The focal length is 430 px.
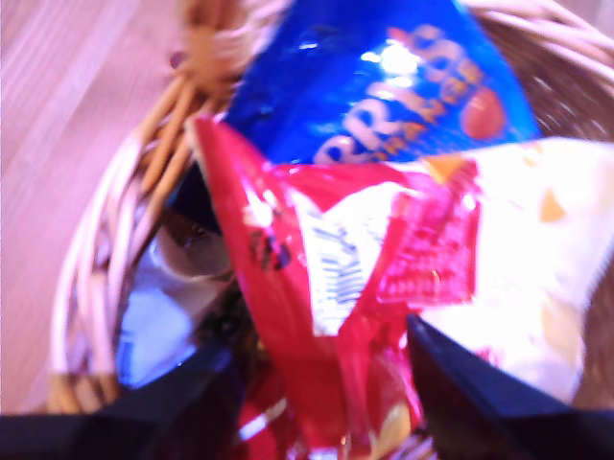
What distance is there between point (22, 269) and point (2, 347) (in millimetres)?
39

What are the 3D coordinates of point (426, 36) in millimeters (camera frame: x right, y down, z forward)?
(37, -65, 143)

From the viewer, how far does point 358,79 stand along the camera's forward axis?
14.2cm

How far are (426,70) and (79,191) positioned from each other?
0.188m

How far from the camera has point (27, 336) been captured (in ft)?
0.707

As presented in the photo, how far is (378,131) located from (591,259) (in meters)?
0.085

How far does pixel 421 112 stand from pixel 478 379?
0.303ft

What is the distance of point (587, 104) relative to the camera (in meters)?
0.171

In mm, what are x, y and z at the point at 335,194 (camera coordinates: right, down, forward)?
(6, -12, 126)

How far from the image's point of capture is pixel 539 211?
148 millimetres

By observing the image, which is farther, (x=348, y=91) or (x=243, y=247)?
(x=348, y=91)

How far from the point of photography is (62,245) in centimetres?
22.6

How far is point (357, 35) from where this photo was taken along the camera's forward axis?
0.139 meters

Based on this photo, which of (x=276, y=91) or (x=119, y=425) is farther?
(x=276, y=91)

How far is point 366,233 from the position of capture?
0.411 feet

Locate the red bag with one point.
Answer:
[327,287]

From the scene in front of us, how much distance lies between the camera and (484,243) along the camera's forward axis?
0.468 ft

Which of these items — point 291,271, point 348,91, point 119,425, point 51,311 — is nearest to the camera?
point 119,425
